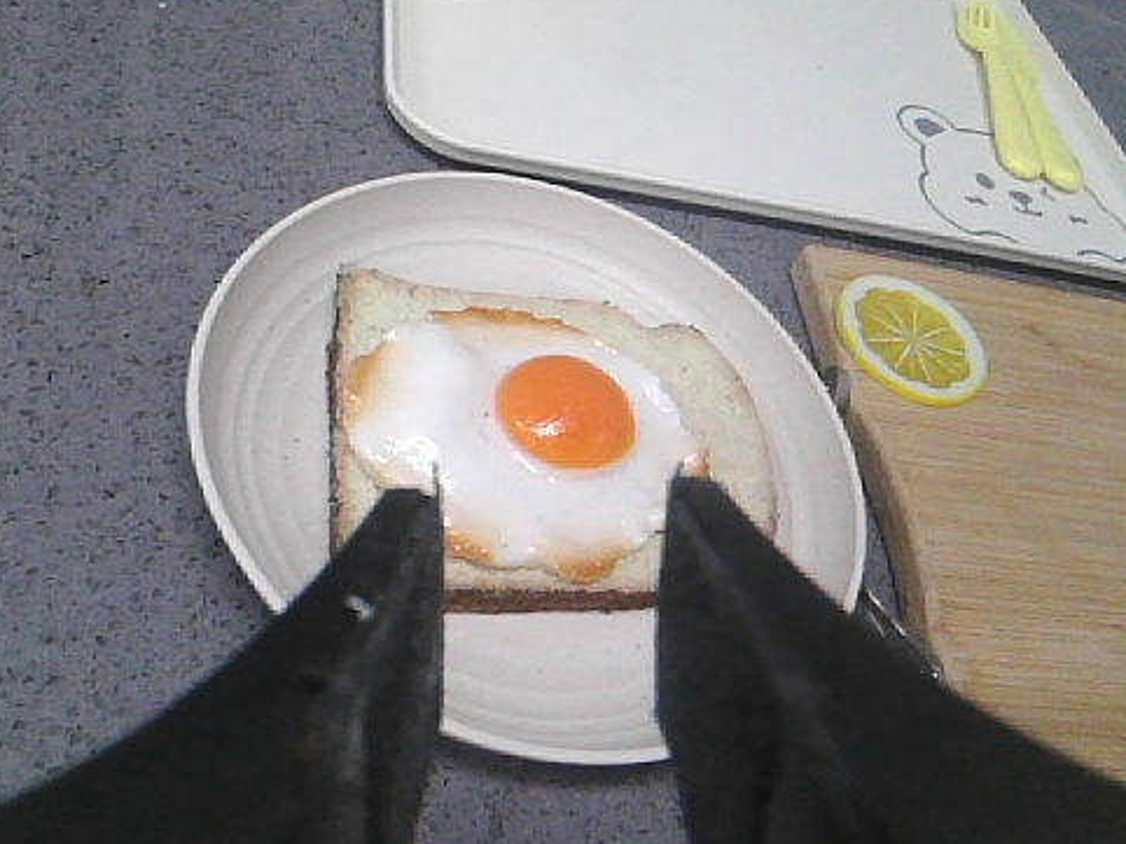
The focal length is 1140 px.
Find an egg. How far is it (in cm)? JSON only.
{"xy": [550, 440], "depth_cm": 31.9}
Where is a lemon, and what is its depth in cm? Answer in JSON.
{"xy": [902, 330], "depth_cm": 41.2}
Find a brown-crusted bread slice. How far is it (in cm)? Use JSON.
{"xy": [372, 300], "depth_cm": 34.0}
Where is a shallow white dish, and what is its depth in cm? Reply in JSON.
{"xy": [538, 686], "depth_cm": 29.5}
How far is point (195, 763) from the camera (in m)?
0.070
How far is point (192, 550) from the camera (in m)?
0.292
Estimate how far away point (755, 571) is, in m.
0.096
